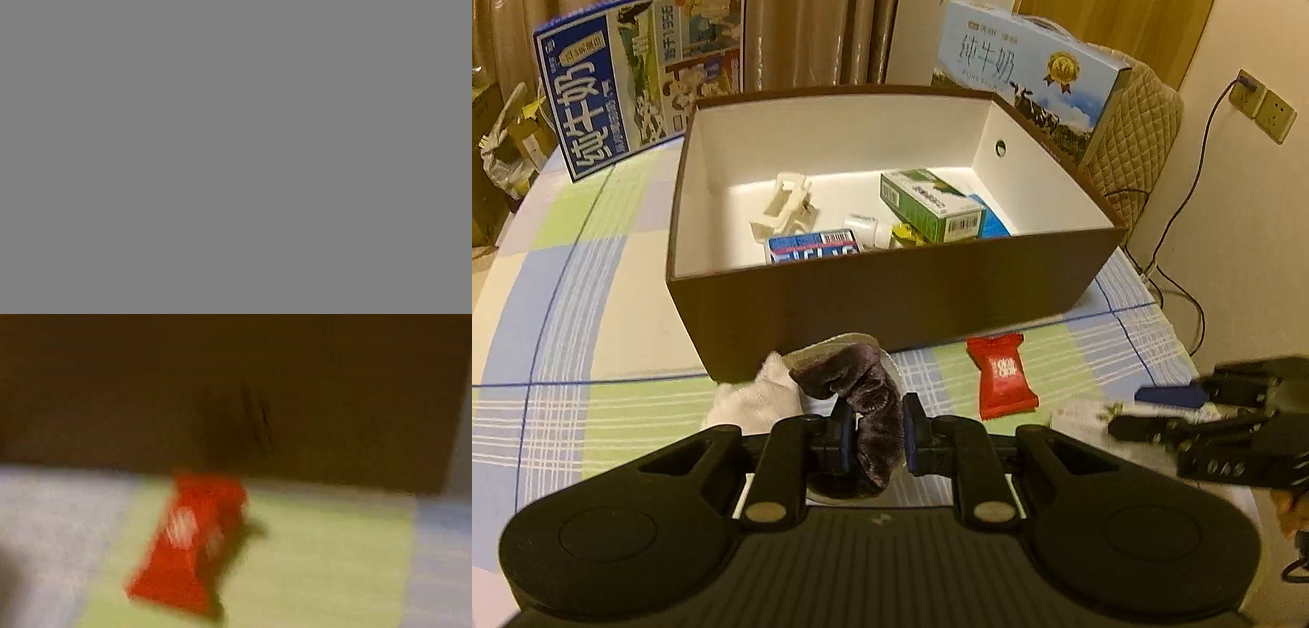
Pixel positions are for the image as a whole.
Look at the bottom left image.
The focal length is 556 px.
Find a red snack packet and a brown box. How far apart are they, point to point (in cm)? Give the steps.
Red snack packet: pixel (191, 552), depth ~ 24.5 cm
Brown box: pixel (169, 386), depth ~ 24.3 cm
Difference across the image ~ 7.6 cm
Depth difference = 24.5 - 24.3 = 0.2 cm
Total distance = sqrt(difference across the image**2 + depth difference**2) = sqrt(7.6**2 + 0.2**2) = 7.6 cm
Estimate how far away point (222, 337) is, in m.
0.212
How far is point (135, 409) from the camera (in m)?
0.262
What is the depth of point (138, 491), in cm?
30.4
